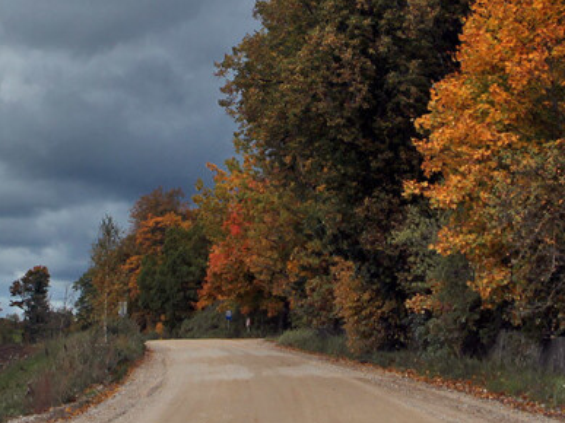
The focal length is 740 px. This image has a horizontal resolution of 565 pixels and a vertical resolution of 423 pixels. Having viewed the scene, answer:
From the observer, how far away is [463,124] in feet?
53.5

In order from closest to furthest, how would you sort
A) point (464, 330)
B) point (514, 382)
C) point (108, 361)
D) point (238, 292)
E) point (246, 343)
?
point (514, 382) → point (464, 330) → point (108, 361) → point (246, 343) → point (238, 292)

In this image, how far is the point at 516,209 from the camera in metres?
14.7

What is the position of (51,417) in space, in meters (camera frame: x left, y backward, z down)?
(4.46, -14.22, 3.99)

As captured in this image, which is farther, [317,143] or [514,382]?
[317,143]

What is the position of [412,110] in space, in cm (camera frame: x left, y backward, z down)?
(-384, -2228, -302)

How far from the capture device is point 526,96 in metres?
16.5

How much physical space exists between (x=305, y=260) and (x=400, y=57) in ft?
43.4

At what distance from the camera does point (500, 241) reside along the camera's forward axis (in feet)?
51.1

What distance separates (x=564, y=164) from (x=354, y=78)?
7690mm

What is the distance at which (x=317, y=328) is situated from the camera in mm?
37871

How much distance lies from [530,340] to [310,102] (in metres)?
8.52

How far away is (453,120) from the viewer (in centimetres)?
1710

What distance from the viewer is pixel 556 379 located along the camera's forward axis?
15388 mm

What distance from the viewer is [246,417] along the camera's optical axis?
1265 cm

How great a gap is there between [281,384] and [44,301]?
41084mm

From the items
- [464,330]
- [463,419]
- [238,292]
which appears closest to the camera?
[463,419]

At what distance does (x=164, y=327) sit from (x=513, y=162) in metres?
59.2

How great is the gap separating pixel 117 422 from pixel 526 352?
386 inches

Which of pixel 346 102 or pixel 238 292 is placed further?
pixel 238 292

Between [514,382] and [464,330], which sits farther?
[464,330]

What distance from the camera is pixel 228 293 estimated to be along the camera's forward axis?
52922mm

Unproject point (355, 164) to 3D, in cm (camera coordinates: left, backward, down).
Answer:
(-224, -2320, -148)
